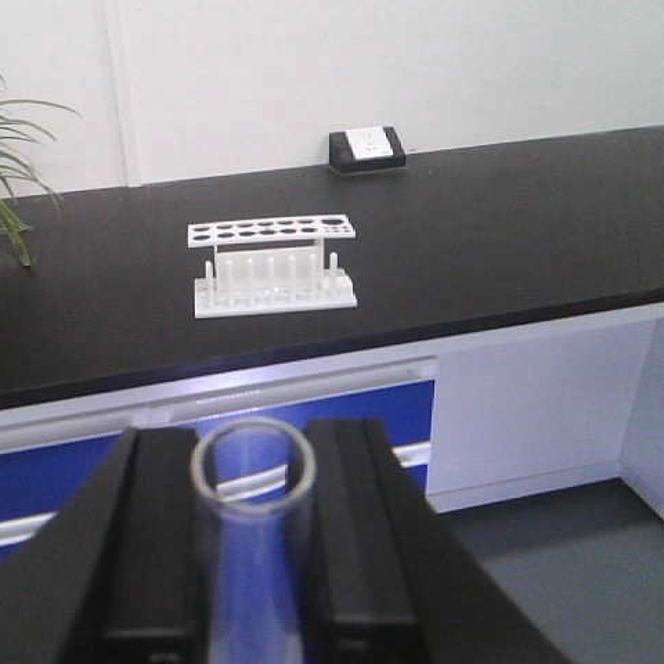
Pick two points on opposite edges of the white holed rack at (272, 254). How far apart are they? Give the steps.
Physical size ≈ 12.9 cm
Edge pixels: (270, 217), (277, 311)
Apparent size = sqrt((277 - 270)^2 + (311 - 217)^2) = 94 px
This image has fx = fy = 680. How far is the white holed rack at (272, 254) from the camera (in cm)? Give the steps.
Distance from the camera = focal length * physical size / apparent size = 680 * 12.9 / 94 = 93.3 cm
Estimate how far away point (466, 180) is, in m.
1.34
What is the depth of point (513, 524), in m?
1.54
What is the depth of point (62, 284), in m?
1.00
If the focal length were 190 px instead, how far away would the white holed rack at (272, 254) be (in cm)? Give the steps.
Distance from the camera = focal length * physical size / apparent size = 190 * 12.9 / 94 = 26.1 cm
